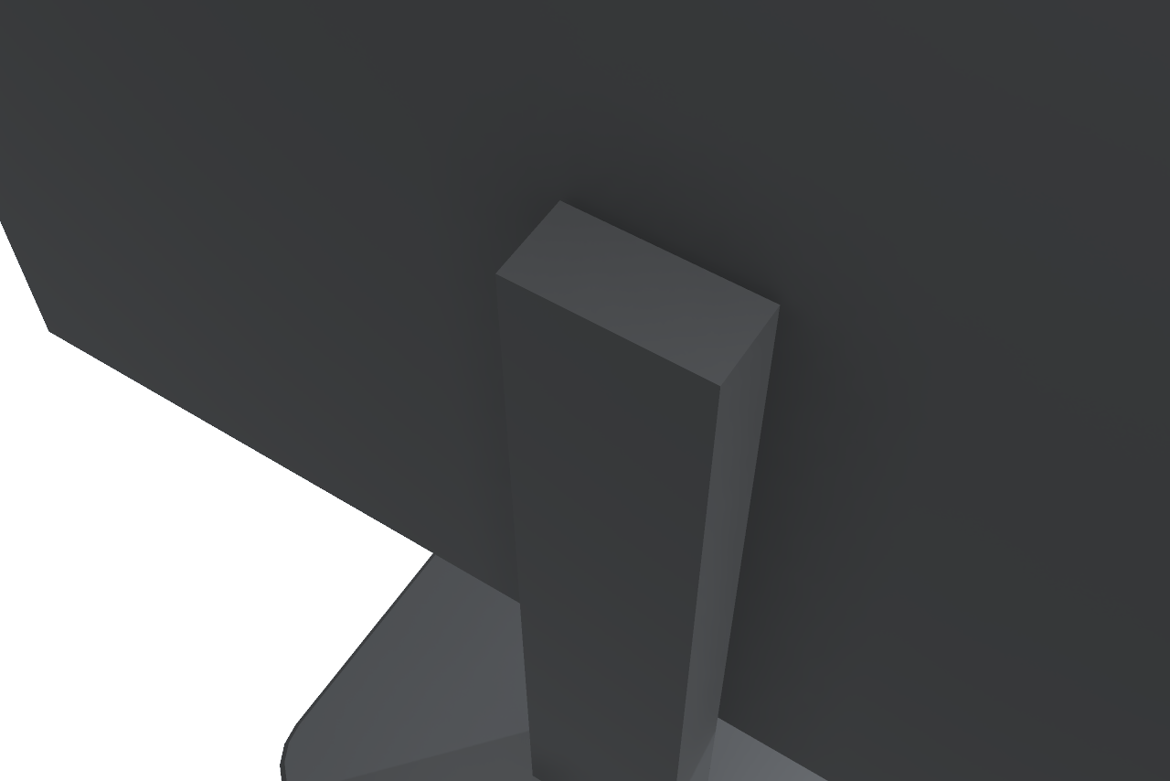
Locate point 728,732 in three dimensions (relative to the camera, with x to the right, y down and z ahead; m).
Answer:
(0.051, 0.121, 0.568)

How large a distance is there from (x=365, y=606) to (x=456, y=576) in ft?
0.122

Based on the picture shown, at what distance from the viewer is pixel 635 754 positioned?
0.490 metres

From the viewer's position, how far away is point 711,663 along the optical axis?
1.474ft

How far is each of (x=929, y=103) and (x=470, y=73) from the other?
4.25 inches

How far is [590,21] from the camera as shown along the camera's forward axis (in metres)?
0.308

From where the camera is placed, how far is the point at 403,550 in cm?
62.3

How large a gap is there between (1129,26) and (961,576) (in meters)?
0.163

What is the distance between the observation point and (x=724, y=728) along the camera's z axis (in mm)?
568

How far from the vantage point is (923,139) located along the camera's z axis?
11.07 inches

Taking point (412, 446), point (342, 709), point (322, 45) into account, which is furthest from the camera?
point (342, 709)

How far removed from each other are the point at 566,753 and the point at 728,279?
0.767ft

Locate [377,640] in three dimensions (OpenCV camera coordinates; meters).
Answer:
(-0.076, 0.092, 0.589)

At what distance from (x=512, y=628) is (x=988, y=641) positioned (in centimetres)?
24.3

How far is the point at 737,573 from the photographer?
42.4 cm

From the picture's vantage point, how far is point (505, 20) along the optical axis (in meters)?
0.322

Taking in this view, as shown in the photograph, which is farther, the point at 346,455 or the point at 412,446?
the point at 346,455

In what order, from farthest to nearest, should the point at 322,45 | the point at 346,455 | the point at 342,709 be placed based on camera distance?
the point at 342,709 → the point at 346,455 → the point at 322,45

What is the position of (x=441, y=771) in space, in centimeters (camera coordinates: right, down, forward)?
(-5.0, 13.3, 55.9)

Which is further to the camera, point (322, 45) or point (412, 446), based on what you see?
point (412, 446)

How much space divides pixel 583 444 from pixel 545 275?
0.049 metres

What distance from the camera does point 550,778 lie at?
550 mm
